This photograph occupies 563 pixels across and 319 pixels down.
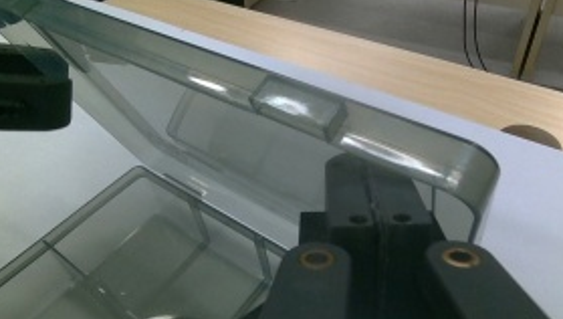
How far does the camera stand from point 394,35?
149.4 centimetres

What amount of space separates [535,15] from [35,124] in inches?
58.31

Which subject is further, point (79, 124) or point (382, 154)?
point (79, 124)

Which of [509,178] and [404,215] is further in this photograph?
[509,178]

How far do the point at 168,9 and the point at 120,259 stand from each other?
0.38 metres

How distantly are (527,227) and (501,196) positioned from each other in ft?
0.09

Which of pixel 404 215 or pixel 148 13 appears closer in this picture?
pixel 404 215

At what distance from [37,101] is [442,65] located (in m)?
0.35

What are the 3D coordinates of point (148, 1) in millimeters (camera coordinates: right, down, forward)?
(-170, -204, 582)

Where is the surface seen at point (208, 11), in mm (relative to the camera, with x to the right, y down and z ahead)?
(-87, -181, 546)

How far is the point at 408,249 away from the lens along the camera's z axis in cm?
7.7

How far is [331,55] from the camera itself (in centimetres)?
45.2

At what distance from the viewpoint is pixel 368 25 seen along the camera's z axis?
1551 millimetres

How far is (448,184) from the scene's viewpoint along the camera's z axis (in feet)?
0.27

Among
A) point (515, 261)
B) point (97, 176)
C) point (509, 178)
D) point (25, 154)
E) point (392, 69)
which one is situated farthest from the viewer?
point (392, 69)

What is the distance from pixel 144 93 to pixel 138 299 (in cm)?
13.2

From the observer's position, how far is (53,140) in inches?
14.40

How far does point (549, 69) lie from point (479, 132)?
4.582 feet

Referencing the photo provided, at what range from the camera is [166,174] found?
28.4cm

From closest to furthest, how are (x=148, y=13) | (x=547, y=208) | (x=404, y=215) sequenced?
(x=404, y=215) < (x=547, y=208) < (x=148, y=13)

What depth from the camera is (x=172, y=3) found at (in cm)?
57.3

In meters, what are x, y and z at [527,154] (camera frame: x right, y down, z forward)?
(0.176, -0.004, 0.298)

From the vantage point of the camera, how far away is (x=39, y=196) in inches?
12.70
